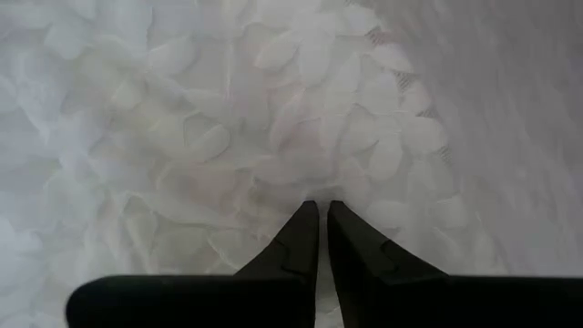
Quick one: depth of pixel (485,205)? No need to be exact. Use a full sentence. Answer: The range from the camera to pixel (485,205) is 0.11 m.
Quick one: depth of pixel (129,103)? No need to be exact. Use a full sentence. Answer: The range from the camera to pixel (129,103) is 0.11 m.
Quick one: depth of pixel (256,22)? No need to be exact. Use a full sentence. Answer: The range from the camera to pixel (256,22) is 0.11 m.
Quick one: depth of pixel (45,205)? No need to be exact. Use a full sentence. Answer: The range from the camera to pixel (45,205) is 0.11 m.
